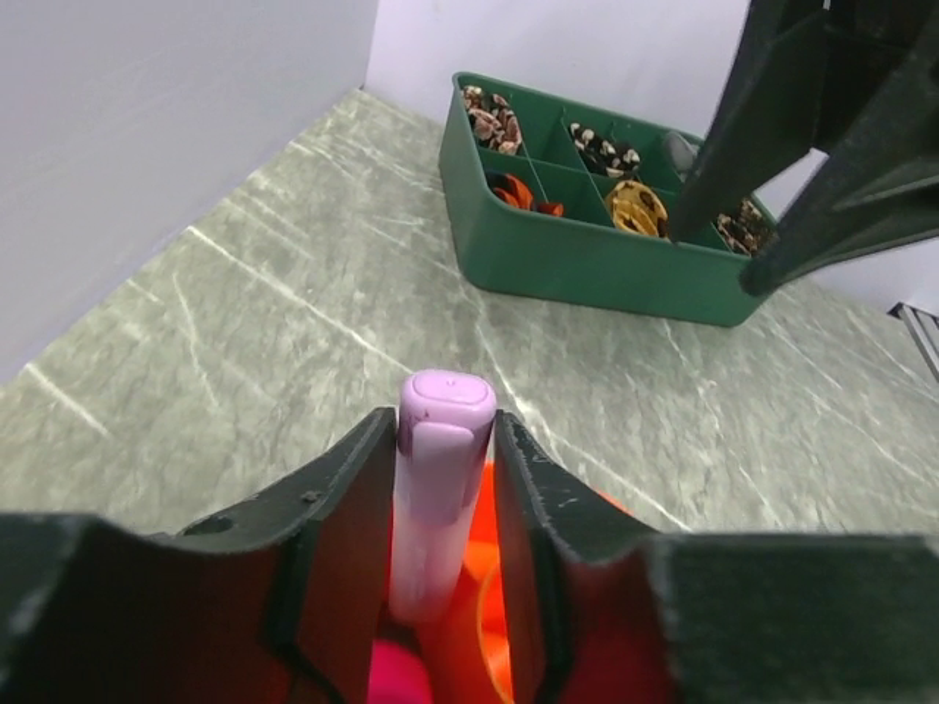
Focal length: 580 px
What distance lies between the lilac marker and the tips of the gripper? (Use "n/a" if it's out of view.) roughly 11mm
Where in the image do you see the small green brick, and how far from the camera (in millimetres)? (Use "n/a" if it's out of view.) n/a
